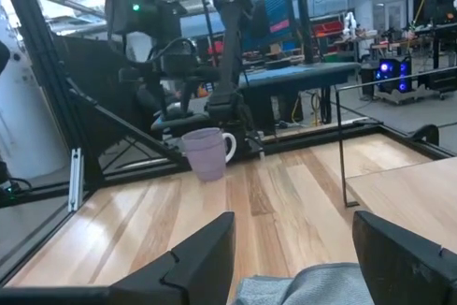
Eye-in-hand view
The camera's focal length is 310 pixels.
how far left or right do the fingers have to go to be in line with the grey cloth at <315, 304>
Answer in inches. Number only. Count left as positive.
-1.4
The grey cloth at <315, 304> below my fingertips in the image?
yes
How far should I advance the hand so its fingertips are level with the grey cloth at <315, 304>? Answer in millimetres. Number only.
123
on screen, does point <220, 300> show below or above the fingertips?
below
